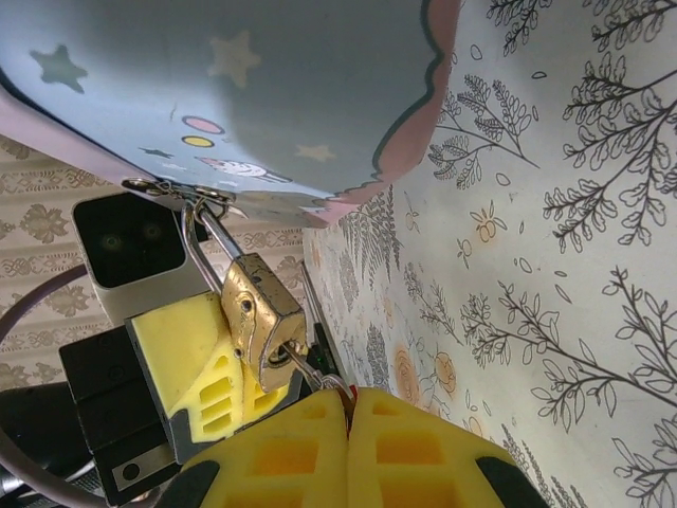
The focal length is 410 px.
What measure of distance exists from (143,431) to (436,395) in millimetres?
124

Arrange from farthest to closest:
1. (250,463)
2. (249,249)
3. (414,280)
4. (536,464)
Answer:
(249,249) > (414,280) > (536,464) > (250,463)

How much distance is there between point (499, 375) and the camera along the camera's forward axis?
0.407 ft

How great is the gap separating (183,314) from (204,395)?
0.028 metres

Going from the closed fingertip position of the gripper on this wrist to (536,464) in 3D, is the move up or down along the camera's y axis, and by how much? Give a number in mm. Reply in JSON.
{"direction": "down", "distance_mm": 21}

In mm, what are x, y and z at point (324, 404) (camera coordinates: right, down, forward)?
(-3, 30, 82)

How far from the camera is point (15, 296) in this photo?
2.374ft

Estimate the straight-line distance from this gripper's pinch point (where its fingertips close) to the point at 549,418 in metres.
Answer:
0.052

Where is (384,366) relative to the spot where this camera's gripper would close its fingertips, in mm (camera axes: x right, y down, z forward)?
(26, 36, 168)

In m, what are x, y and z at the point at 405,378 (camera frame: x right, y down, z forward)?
(0.034, 0.067, 0.220)

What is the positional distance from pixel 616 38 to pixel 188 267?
0.612 feet

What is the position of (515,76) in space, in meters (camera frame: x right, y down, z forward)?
(0.042, -0.043, 0.099)

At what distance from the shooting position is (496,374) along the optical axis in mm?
125

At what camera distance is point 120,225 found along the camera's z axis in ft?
0.621

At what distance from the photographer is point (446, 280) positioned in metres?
0.153

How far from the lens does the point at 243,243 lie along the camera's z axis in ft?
2.493

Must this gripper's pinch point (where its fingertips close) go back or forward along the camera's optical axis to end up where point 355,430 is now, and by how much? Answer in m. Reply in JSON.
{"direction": "back", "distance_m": 0.021}

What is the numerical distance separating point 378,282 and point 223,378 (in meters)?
0.135

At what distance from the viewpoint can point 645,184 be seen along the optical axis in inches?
2.72

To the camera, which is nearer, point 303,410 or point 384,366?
point 303,410

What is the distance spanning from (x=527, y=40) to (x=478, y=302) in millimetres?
74

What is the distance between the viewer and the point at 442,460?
0.065 m

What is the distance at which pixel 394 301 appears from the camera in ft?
0.731

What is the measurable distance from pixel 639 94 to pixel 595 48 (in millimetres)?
14

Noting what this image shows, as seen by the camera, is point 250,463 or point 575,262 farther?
point 575,262

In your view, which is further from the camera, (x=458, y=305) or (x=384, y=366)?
(x=384, y=366)

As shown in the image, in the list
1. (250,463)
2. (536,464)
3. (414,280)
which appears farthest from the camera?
(414,280)
